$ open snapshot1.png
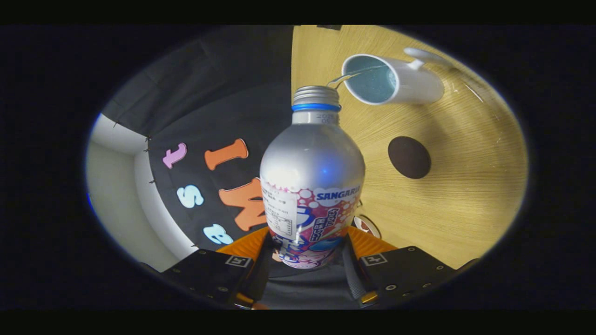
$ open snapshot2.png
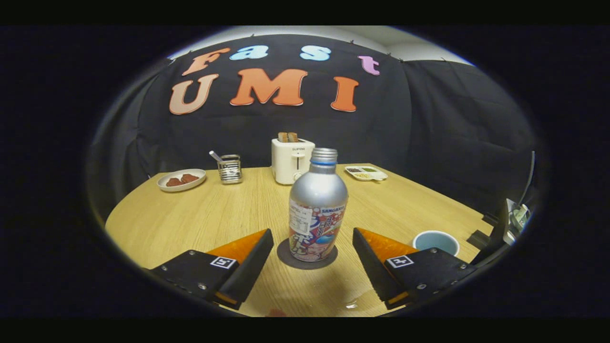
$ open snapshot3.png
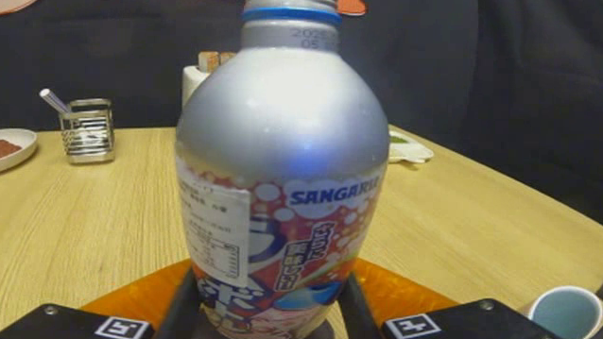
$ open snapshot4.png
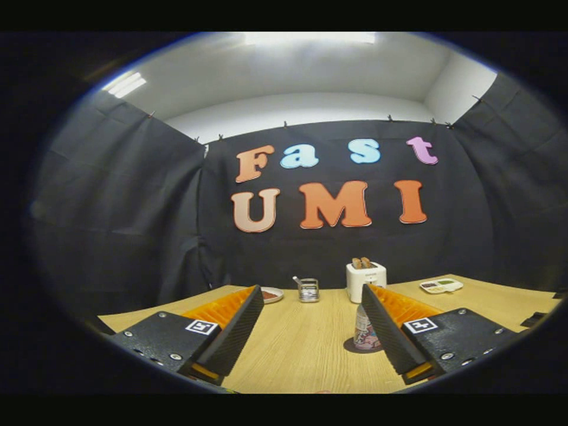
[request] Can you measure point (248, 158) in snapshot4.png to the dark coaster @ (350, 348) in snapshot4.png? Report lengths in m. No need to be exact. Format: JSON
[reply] {"answer_m": 1.10}
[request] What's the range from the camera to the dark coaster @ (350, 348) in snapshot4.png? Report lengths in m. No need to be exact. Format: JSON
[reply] {"answer_m": 0.29}
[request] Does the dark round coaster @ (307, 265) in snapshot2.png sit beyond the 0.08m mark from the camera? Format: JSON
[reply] {"answer": true}
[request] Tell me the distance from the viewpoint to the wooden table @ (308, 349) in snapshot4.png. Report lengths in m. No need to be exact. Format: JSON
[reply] {"answer_m": 0.31}
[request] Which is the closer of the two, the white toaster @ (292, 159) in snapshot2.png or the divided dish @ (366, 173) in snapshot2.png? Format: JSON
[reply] {"answer": "white toaster"}
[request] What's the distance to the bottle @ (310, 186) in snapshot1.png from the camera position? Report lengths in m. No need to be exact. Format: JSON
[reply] {"answer_m": 0.07}
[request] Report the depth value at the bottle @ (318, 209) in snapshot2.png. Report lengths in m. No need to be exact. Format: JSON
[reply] {"answer_m": 0.15}
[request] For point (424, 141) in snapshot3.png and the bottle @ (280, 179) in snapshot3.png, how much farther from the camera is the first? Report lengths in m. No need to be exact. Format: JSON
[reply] {"answer_m": 0.61}
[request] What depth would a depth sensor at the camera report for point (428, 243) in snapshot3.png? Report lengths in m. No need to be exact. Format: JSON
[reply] {"answer_m": 0.30}
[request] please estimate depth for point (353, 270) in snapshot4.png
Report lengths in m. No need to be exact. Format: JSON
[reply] {"answer_m": 0.62}
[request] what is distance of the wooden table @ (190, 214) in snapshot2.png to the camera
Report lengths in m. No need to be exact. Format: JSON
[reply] {"answer_m": 0.28}
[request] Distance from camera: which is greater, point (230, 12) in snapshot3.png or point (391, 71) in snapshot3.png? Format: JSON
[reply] {"answer": "point (391, 71) in snapshot3.png"}
